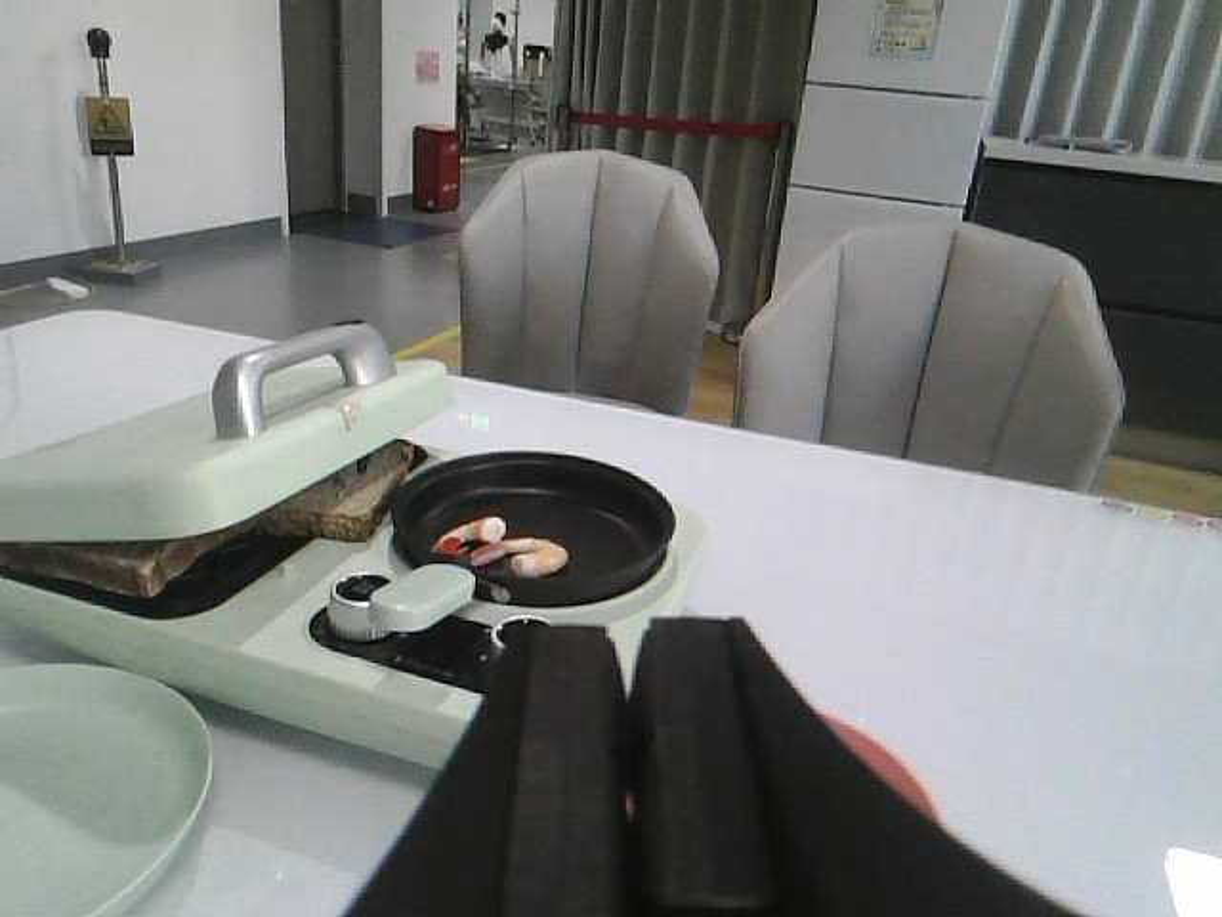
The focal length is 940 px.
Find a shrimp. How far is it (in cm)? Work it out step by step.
Pixel: (537, 558)
Edges: (510, 557), (568, 557)
Size in pixels = 568 - 510 = 58 px
Real size ≈ 3.3 cm
Distance = focal length · real size / size in pixels = 940 · 3.3 / 58 = 53.5 cm
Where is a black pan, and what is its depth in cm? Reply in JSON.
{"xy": [583, 505], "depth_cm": 60.9}
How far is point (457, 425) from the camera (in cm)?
87.5
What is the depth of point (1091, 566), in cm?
72.0
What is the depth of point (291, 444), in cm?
47.4
